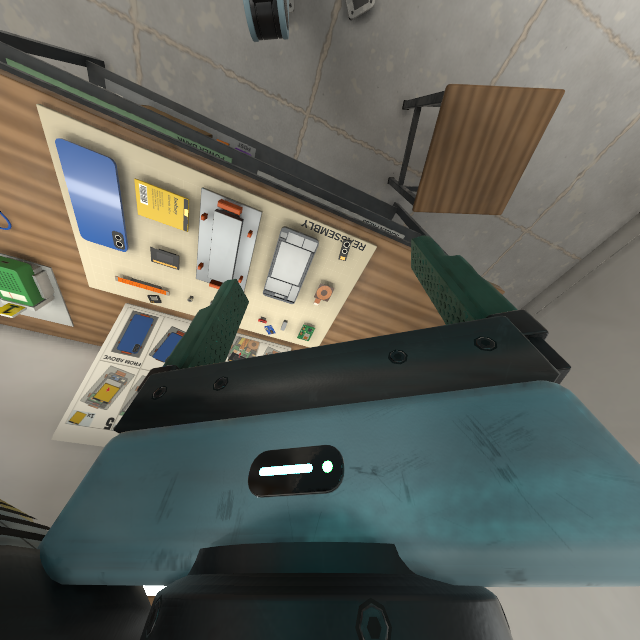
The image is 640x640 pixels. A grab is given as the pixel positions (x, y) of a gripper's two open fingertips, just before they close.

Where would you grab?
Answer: [[310, 290], [334, 296]]

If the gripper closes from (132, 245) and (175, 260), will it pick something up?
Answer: No

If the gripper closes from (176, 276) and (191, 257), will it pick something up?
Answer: No

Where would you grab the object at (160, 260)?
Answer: [[166, 244], [168, 271]]

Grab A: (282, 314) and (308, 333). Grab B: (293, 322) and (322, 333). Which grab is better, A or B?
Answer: B

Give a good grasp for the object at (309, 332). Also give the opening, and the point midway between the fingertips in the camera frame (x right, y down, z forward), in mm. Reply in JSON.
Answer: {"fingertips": [[295, 329], [316, 335]], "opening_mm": 59, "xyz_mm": [-37, 34, 612]}

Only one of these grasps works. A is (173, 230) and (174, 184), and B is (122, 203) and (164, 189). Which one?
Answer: A

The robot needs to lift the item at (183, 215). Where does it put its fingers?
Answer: [[164, 180], [166, 230]]

